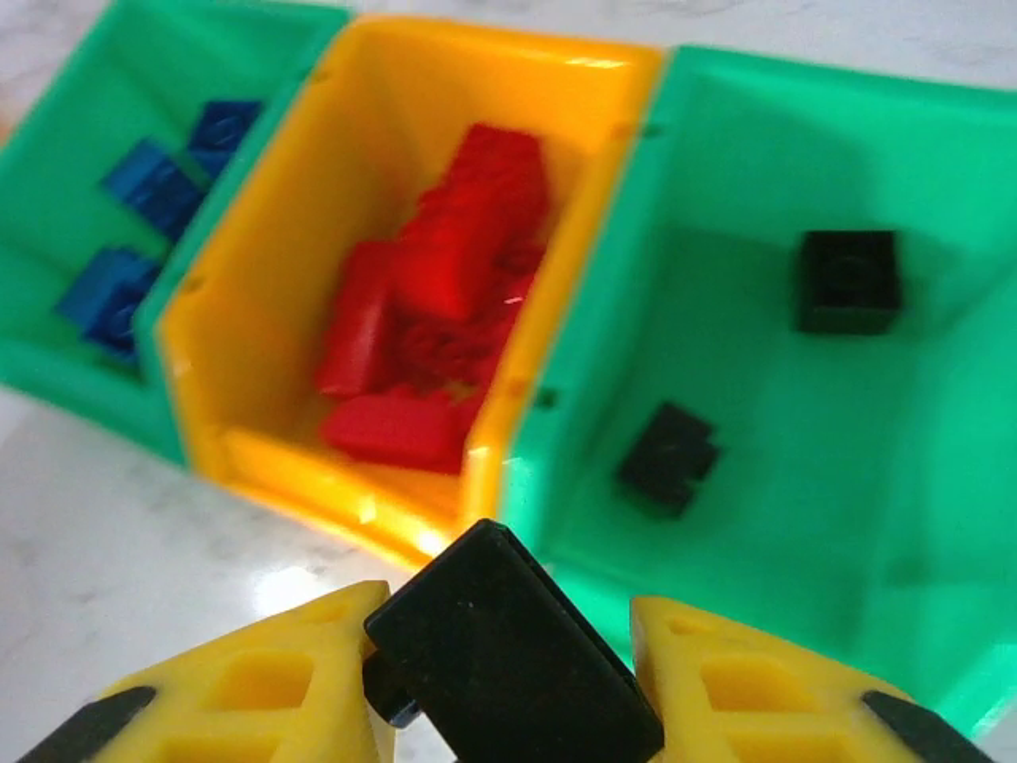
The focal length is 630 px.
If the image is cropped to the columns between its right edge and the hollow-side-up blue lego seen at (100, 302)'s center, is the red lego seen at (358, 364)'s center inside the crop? yes
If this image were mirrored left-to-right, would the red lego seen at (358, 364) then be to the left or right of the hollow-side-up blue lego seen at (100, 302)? left
